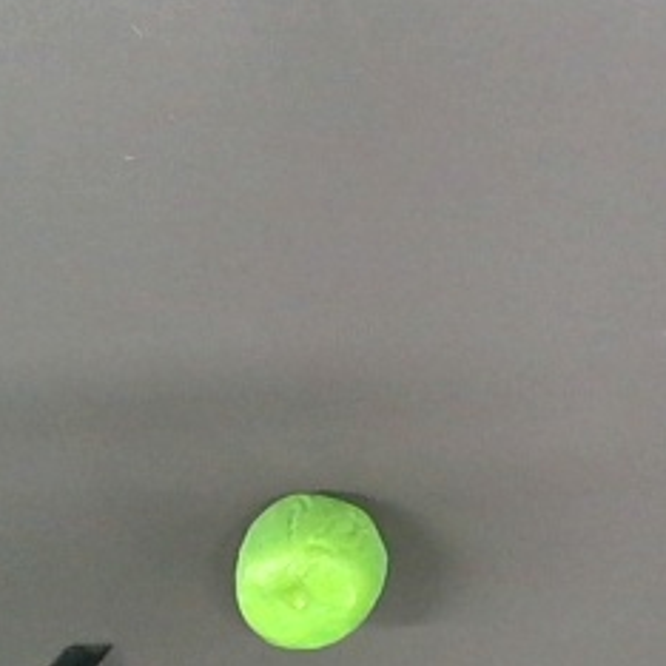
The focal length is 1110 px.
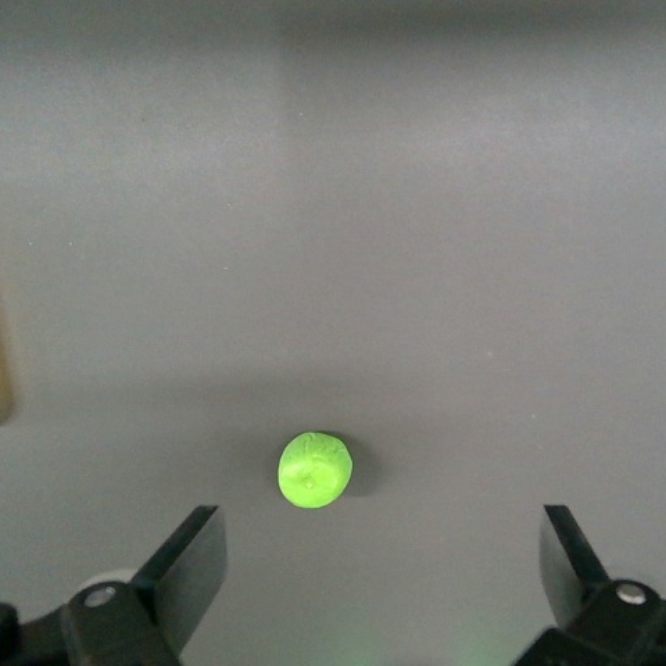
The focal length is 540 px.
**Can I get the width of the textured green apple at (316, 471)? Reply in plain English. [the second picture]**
Approximately 7.7 cm.

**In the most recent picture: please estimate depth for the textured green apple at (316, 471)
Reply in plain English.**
The camera is 54.1 cm from the textured green apple at (316, 471).

